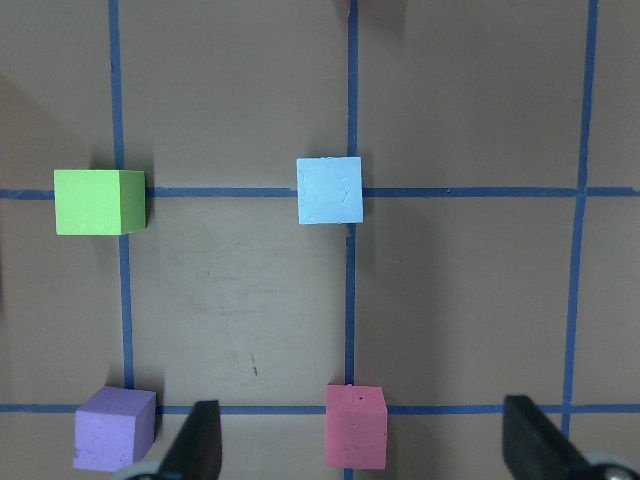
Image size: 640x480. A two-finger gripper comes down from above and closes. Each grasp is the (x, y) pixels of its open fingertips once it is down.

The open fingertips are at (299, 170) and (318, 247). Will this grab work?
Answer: No

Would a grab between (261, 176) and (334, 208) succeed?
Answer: No

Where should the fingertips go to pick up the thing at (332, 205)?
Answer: [[288, 192], [369, 189]]

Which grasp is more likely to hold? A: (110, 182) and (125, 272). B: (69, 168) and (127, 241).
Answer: B

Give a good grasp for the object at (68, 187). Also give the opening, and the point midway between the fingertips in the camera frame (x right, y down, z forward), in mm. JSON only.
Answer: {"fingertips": [[102, 245], [104, 157]], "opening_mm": 86, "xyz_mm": [-215, -39, 454]}

